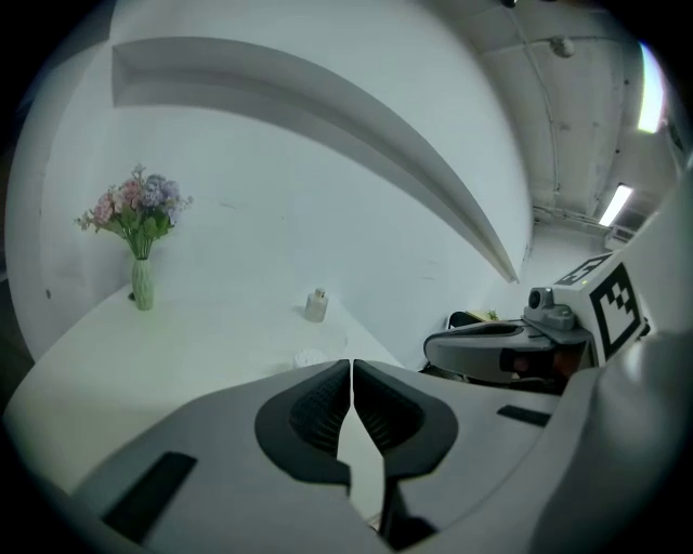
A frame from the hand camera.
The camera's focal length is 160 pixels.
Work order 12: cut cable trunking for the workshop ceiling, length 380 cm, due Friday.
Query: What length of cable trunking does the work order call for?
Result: 380 cm
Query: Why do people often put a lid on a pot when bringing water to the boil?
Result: A lid keeps heat and steam in, so the water boils sooner.
Query: Is the container located at <310, 356> nearer than 10 centimeters to the camera or not? Yes or no?
Result: no
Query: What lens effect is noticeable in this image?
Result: Strong fisheye distortion with dark corners
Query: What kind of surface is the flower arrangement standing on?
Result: It is standing on a smooth white tabletop with a curved edge.
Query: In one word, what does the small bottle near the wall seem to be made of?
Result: Glass
